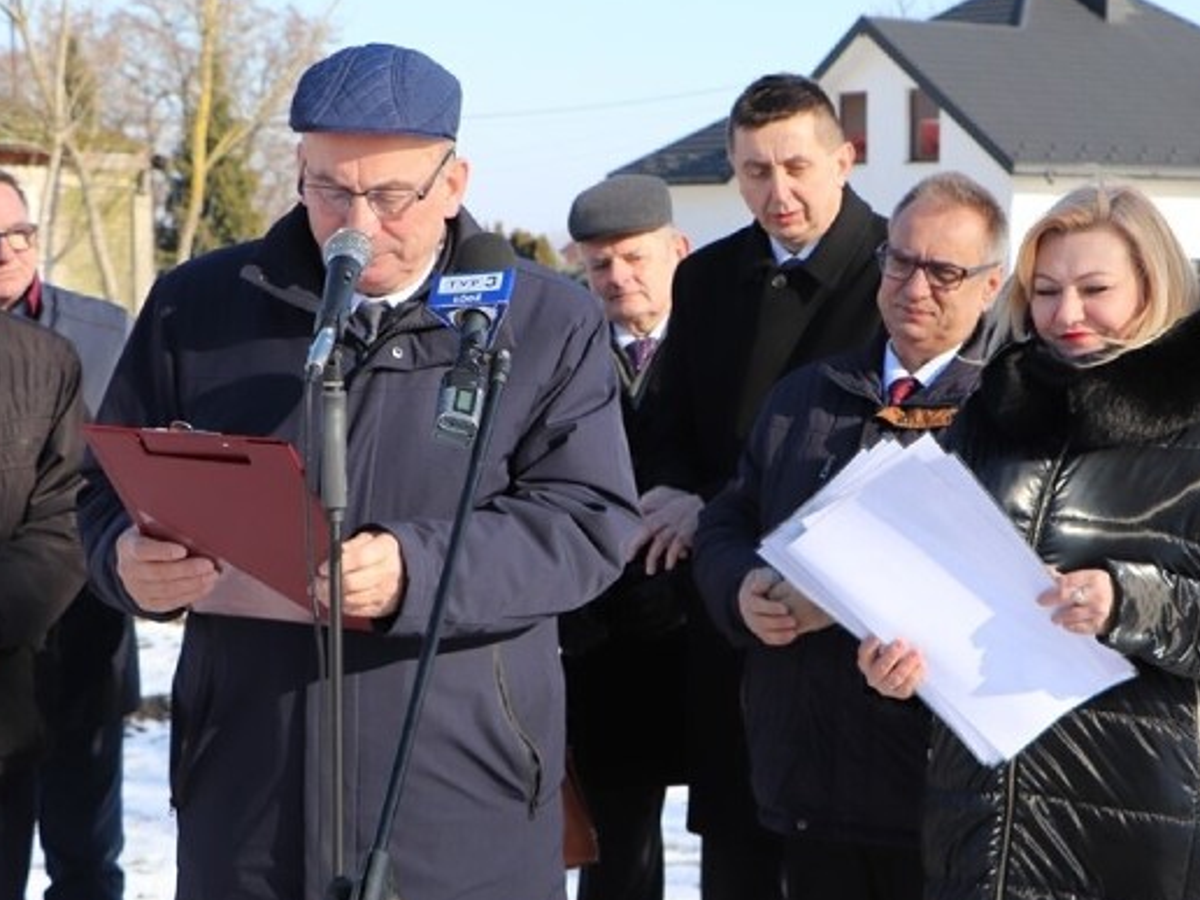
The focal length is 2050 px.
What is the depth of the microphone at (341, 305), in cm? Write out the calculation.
Edge pixels: (344, 229), (320, 376)
Real size across the line of sight ≈ 20.5 cm
Size in the image = sqrt((344 - 320)^2 + (376 - 229)^2) = 149 px
Depth = focal length * real size / size in the image = 2050 * 20.5 / 149 = 282.0 cm
